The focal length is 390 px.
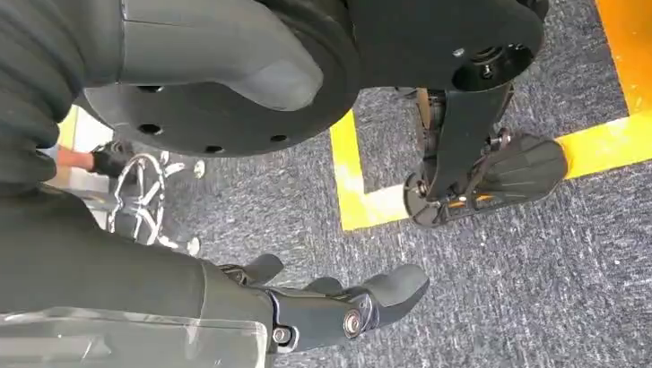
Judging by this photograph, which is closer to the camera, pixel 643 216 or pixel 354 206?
pixel 643 216

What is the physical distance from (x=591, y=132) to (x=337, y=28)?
52.8 centimetres

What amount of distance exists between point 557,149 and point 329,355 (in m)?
0.528

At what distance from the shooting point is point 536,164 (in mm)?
549

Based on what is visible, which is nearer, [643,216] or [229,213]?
[643,216]

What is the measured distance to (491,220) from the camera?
0.588 m

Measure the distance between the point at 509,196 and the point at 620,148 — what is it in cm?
14.6

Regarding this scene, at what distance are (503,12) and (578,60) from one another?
1.467 ft

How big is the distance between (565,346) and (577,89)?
351 millimetres

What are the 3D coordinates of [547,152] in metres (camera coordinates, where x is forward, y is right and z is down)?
(0.544, 0.311, -0.044)

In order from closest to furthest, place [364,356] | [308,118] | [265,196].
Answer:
1. [308,118]
2. [364,356]
3. [265,196]

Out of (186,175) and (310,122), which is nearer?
(310,122)

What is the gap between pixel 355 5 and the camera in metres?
0.173

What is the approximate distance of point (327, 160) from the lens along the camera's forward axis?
799 mm

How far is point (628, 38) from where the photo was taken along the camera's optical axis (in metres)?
0.514

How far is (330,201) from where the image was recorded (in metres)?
0.783

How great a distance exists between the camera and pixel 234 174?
96.6 cm

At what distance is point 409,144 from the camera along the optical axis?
0.704m

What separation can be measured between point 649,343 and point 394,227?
14.46 inches

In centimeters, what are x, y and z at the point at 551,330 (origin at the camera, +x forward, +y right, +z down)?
(52.2, 30.3, 19.9)

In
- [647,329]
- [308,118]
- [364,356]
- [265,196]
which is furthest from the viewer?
[265,196]

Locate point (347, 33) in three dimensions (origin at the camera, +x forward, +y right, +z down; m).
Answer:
(0.139, 0.008, -0.054)

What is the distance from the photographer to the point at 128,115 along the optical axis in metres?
0.153
